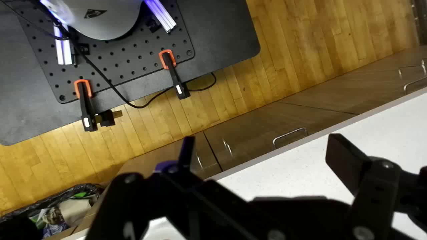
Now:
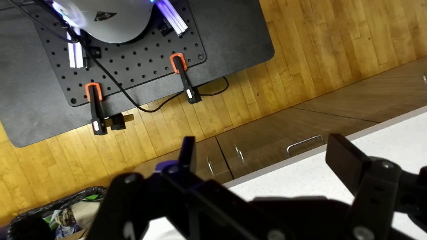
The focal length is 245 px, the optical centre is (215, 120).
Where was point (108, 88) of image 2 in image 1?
[98, 84]
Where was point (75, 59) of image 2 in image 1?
[63, 56]
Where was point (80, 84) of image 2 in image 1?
[68, 81]
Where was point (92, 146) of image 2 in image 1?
[78, 144]
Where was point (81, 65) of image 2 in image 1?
[69, 62]
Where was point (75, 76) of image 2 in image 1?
[63, 73]
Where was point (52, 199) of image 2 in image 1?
[38, 199]
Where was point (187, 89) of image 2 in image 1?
[177, 85]
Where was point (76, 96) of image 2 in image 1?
[64, 93]
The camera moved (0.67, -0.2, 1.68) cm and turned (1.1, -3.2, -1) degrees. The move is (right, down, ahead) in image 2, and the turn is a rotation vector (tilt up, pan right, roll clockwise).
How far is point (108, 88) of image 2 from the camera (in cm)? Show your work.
In image 1: (98, 84)
Lens distortion: small
With the camera's turn undone = (98, 84) rotated by (-1.1, 3.2, 1) degrees = (115, 88)
Disparity in x = 115 − 108 = 7 px, too small to triangulate
Depth ≈ 50.4 cm
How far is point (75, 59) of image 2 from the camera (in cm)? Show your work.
In image 1: (63, 56)
Lens distortion: small
With the camera's turn undone = (63, 56) rotated by (-1.1, 3.2, 1) degrees = (83, 61)
Disparity in x = 83 − 75 = 8 px, too small to triangulate
Depth ≈ 47.1 cm
